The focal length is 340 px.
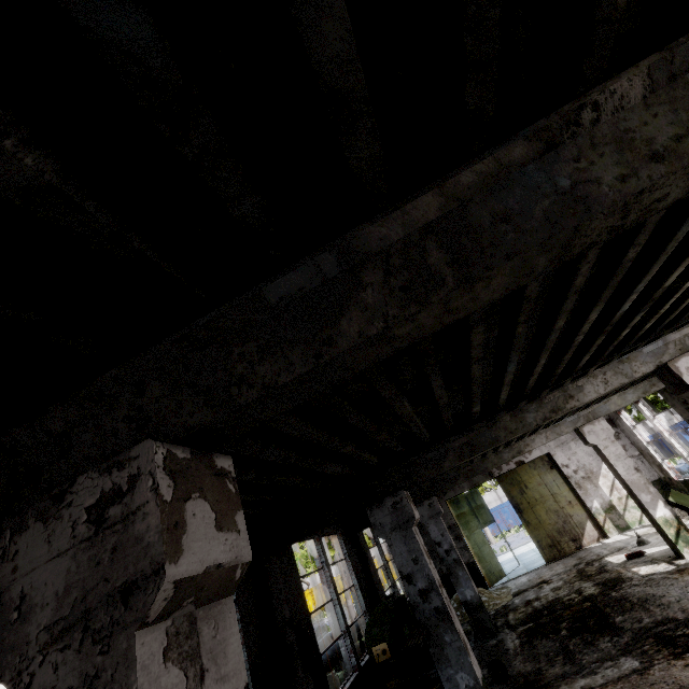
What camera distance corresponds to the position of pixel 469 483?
17.0m

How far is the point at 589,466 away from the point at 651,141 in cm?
1869

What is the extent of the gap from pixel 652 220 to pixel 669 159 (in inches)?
77.4

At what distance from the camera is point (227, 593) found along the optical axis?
62.1 inches

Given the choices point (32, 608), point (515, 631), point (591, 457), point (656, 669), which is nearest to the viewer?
point (32, 608)

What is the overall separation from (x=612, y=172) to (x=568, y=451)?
18.6 metres

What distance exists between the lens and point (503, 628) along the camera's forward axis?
10289mm

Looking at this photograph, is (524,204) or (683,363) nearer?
(524,204)

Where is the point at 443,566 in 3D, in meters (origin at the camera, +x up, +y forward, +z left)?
(-10.36, 16.05, -4.59)

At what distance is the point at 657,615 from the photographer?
7211mm

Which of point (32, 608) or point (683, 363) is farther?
point (683, 363)

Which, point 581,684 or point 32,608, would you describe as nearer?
point 32,608

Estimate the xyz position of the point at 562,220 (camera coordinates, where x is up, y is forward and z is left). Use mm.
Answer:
(498, 1380, -873)

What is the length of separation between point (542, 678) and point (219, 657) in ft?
29.1

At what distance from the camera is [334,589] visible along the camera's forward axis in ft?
31.1

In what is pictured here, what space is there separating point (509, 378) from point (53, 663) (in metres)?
5.31

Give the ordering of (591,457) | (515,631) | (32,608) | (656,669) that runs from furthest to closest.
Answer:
(591,457)
(515,631)
(656,669)
(32,608)

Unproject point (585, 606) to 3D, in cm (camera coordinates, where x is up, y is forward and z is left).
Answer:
(-699, 919, -642)

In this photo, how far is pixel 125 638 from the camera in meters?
1.16

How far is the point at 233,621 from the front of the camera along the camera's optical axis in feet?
5.08

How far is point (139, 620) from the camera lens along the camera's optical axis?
3.82ft

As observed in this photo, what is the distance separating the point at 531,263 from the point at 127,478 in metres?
1.92

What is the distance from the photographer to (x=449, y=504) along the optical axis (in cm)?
1734
